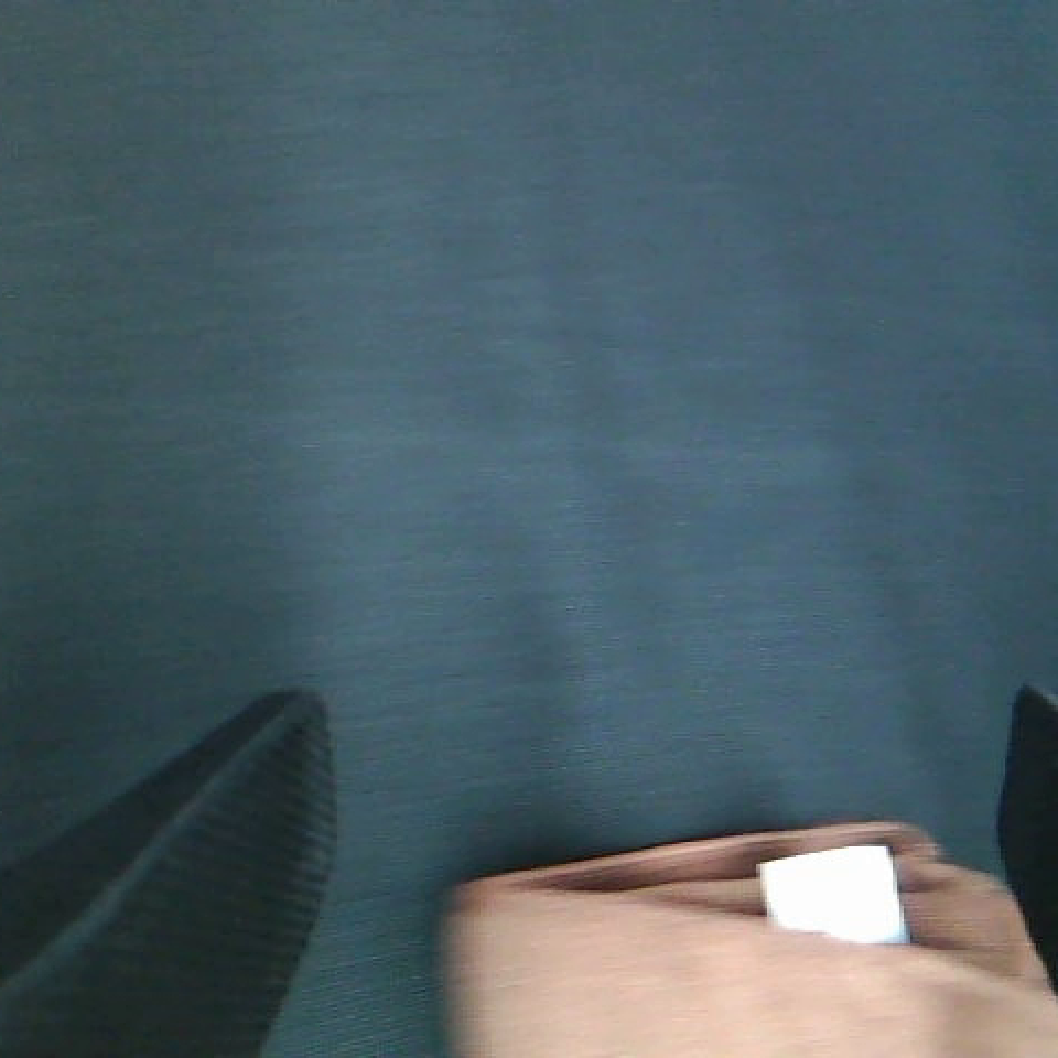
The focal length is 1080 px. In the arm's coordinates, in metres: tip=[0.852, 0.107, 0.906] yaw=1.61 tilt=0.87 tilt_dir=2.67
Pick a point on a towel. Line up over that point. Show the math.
Towel: at (695, 979)
Spot straight below the gripper: (285, 838)
Offset right in the image ≈ 0.114 m
Offset up in the image ≈ -0.032 m
Image right, in the arm's axes = (cos(yaw), sin(yaw)) = (cos(1.61), sin(1.61)) = (-0.039, 0.999)
Image up, in the arm's axes = (-sin(yaw), cos(yaw)) = (-0.999, -0.039)
Move = offset right × image right + offset up × image up = 0.114 × (-0.039, 0.999) + (-0.032) × (-0.999, -0.039) = (0.028, 0.115) m
New position = tip + move = (0.852, 0.107) + (0.028, 0.115) = (0.880, 0.222) m
Distance to move = √(0.028² + 0.115²) = 0.118 m
Lined up to begin with (within 0.02 m)? 0.118 ≥ 0.02, so no
